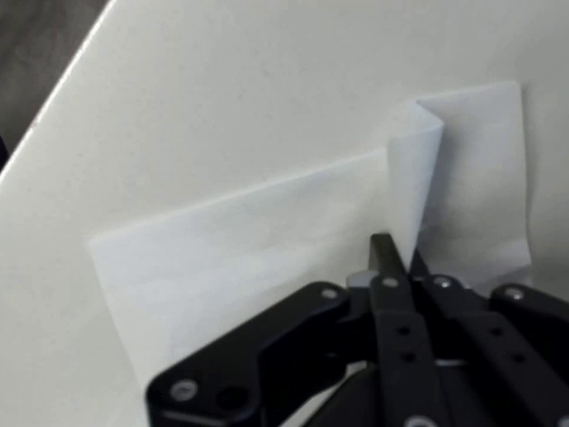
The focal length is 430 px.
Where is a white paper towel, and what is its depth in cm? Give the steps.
Position in the image: (203, 264)
Edges: (104, 294), (524, 168)
Apparent size = √((524 − 104)² + (294 − 168)²) = 438 px
Physical size ≈ 17.6 cm
Depth = focal length × physical size / apparent size = 430 × 17.6 / 438 = 17.3 cm
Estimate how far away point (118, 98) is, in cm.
16.4
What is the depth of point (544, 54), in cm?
15.3
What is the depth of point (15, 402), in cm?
19.9
